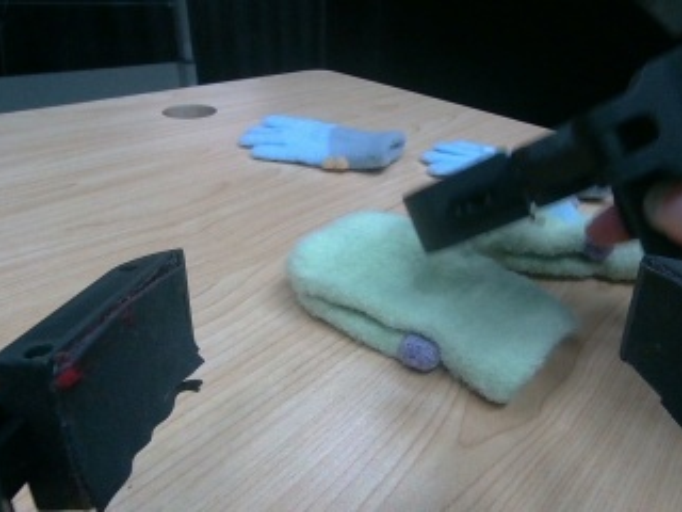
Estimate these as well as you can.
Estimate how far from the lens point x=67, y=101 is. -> Approximately 152.5 centimeters.
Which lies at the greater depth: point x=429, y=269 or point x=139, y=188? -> Point x=139, y=188.
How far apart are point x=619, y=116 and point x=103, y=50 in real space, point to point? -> Approximately 187.1 centimeters.
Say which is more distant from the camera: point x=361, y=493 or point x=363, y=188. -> Point x=363, y=188.
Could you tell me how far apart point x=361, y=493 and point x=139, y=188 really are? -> Approximately 24.3 centimeters.
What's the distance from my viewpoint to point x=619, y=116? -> Approximately 11.0 centimeters.
